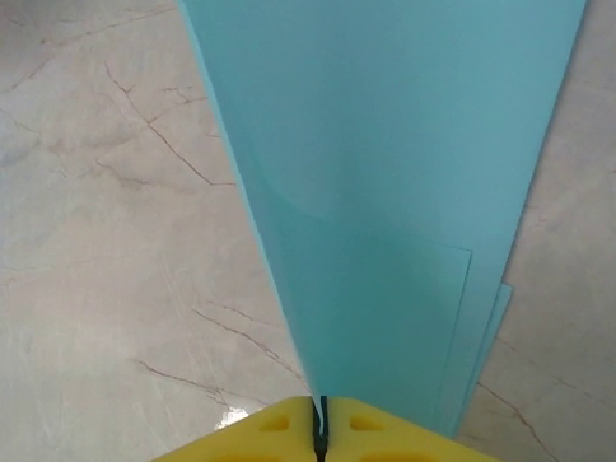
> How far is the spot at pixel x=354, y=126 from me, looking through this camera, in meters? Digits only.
0.111
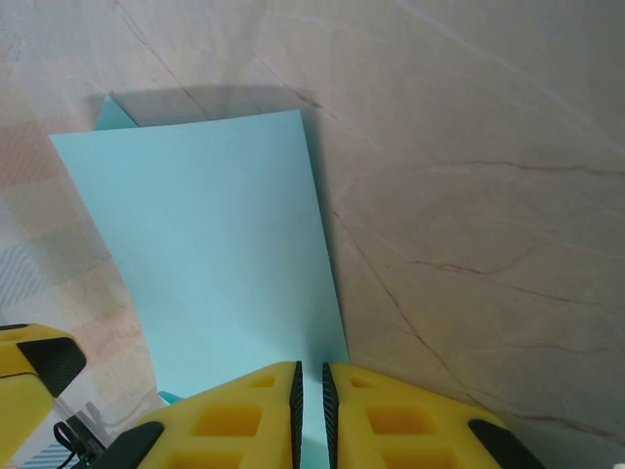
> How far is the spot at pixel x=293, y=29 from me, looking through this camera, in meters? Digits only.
0.062
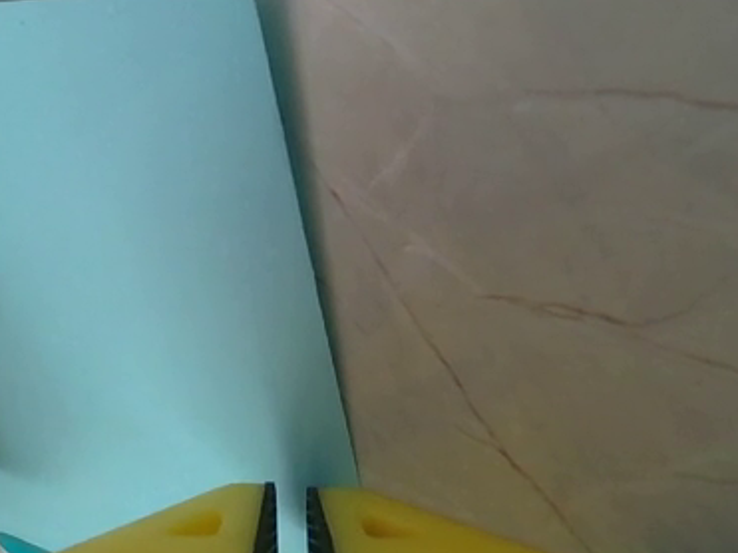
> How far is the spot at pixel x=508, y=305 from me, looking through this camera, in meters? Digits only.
0.065
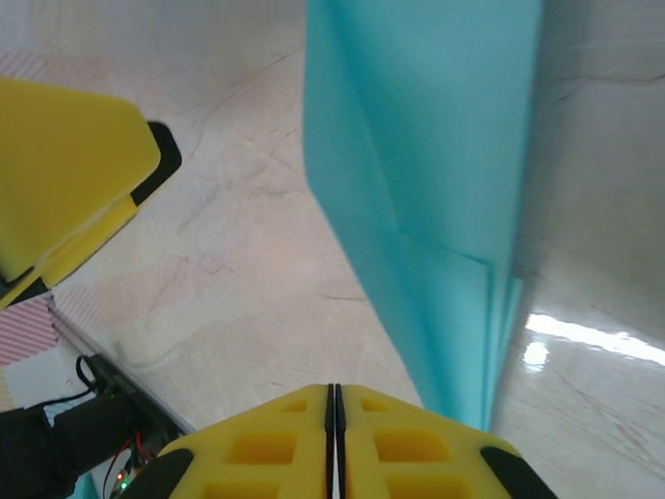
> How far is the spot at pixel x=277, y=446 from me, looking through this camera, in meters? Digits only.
0.069
